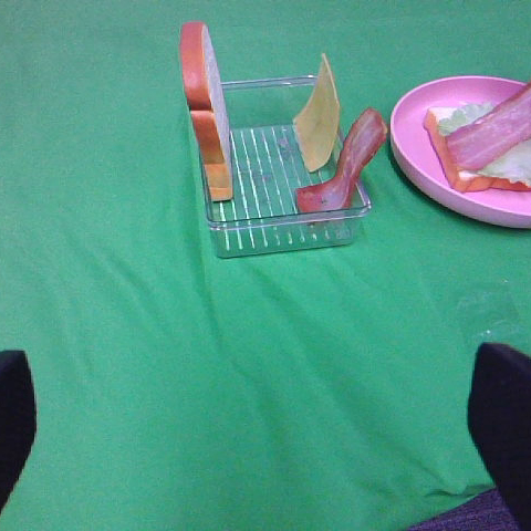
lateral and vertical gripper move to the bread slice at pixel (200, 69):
3.3 cm to the left; 4.8 cm up
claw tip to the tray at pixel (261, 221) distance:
32.1 cm
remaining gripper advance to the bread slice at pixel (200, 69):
32.7 cm
